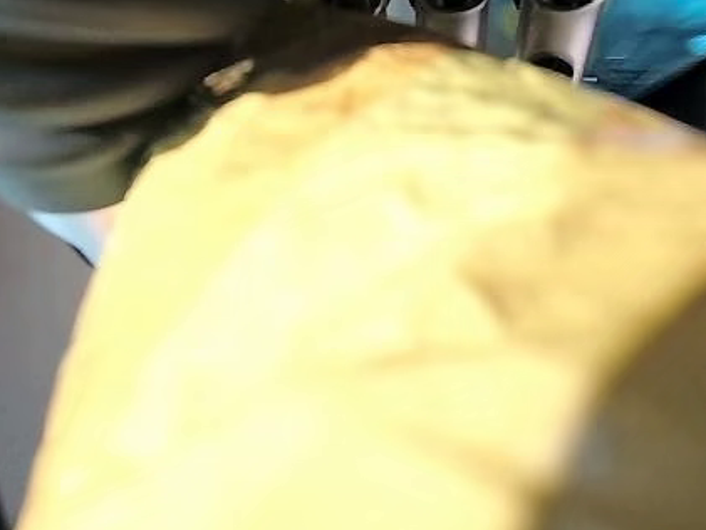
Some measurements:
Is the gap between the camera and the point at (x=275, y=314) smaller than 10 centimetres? yes
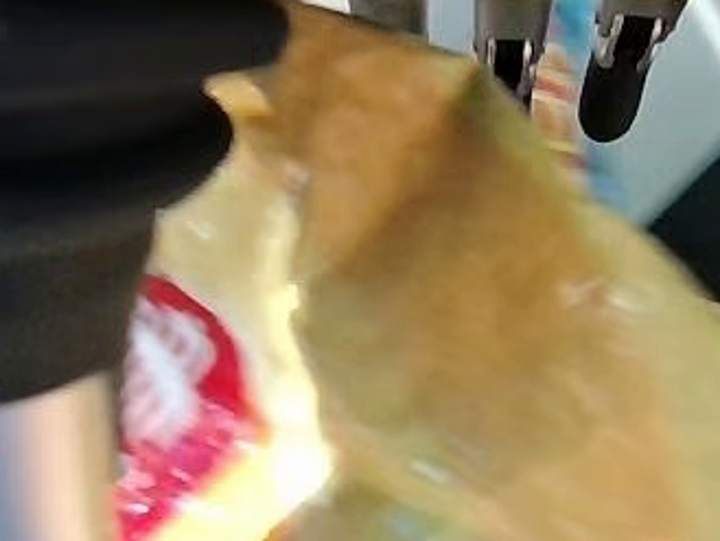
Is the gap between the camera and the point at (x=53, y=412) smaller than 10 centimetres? yes
